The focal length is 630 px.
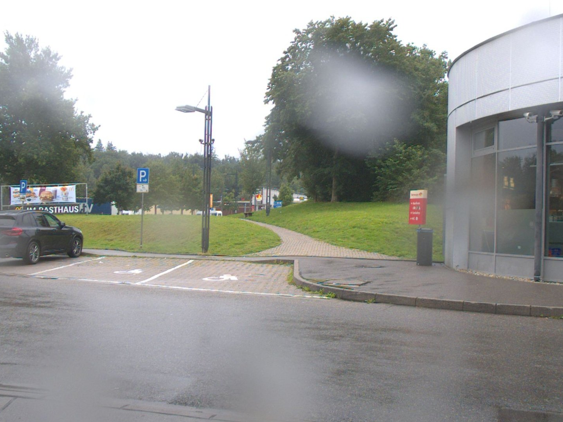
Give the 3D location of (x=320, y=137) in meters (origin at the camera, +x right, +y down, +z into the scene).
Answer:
(2.76, -4.96, 44.79)

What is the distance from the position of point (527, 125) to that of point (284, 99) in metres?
28.3

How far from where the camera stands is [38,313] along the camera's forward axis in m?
9.79

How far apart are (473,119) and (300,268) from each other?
5.65 m

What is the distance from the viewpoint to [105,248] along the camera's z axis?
82.5 ft

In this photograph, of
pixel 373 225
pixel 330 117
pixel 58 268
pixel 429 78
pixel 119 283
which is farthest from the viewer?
pixel 330 117

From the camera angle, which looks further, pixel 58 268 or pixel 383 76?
pixel 383 76

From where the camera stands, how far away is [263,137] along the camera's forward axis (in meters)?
45.4

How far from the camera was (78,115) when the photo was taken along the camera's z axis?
55485 millimetres

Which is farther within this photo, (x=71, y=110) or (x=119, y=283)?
(x=71, y=110)

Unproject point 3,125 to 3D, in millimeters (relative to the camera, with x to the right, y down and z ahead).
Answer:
(-22684, -6642, 50797)

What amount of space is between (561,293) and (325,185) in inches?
1565

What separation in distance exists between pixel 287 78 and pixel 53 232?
25.5 meters

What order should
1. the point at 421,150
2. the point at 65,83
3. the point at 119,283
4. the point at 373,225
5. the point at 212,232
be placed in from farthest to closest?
1. the point at 65,83
2. the point at 421,150
3. the point at 373,225
4. the point at 212,232
5. the point at 119,283

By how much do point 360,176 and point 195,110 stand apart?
29.2 metres

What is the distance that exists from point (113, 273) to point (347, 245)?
1002 cm

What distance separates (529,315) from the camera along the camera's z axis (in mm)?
10009

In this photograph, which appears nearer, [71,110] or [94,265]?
[94,265]

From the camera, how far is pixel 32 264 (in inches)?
772

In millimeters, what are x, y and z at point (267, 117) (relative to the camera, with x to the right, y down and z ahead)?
(-979, -6283, 44367)

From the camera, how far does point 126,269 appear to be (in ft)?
58.5

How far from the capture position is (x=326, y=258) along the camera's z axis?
1907 centimetres

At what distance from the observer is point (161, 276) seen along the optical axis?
16.1m
